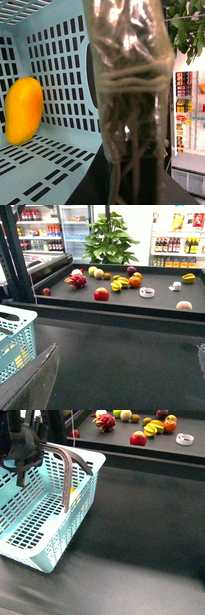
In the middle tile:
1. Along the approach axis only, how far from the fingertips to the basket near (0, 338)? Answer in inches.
10.0 inches.
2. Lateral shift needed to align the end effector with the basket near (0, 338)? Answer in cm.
28.7 centimeters to the left.
